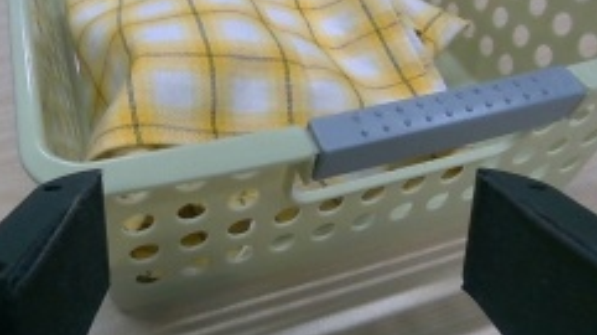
The real width of the grey handle strip is roughly 0.6 inches.
Between the cloth seen at [246, 33] and the basket seen at [585, 33], the distance is 5.1 inches.
In this image, the depth of the cloth seen at [246, 33] is roughly 8.2 inches.
Seen from the camera, of the basket and the grey handle strip the further one is the basket.
